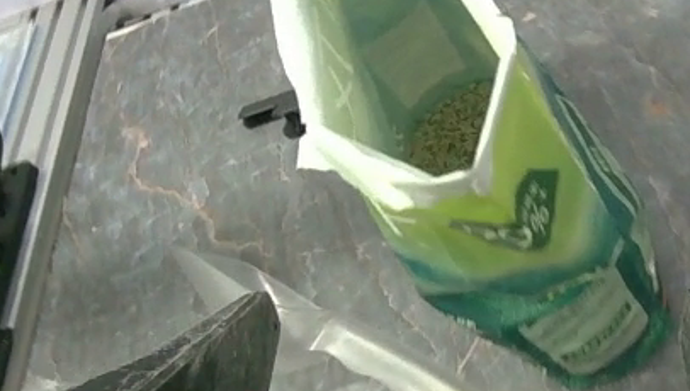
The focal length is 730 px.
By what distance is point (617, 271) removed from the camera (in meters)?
0.26

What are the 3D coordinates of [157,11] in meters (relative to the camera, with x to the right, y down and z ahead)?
(-0.172, -0.174, 0.746)

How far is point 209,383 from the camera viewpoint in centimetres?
11.9

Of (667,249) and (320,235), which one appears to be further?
(320,235)

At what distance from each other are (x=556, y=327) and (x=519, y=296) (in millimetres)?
40

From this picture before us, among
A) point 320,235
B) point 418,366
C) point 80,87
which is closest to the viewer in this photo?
point 418,366

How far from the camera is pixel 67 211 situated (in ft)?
1.97

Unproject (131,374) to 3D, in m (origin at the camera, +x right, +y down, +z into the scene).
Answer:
(-0.029, 0.025, 0.108)

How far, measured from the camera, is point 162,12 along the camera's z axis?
72.9 centimetres

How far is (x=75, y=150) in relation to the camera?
662mm

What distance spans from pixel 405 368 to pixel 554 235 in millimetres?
202

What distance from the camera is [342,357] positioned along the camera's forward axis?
42.2 centimetres

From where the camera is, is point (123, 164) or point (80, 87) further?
point (80, 87)

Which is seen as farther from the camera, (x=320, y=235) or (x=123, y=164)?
(x=123, y=164)

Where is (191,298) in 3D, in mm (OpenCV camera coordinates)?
(-96, 67, 497)

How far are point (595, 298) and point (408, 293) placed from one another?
0.567 ft

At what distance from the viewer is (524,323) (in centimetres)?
26.6

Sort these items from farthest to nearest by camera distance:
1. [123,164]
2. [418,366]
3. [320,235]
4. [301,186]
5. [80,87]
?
1. [80,87]
2. [123,164]
3. [301,186]
4. [320,235]
5. [418,366]

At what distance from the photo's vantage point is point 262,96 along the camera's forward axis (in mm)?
579

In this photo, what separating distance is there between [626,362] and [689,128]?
0.16 metres

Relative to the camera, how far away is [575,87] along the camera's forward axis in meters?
0.45

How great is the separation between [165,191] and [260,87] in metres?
0.10

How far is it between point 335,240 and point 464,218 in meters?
0.28
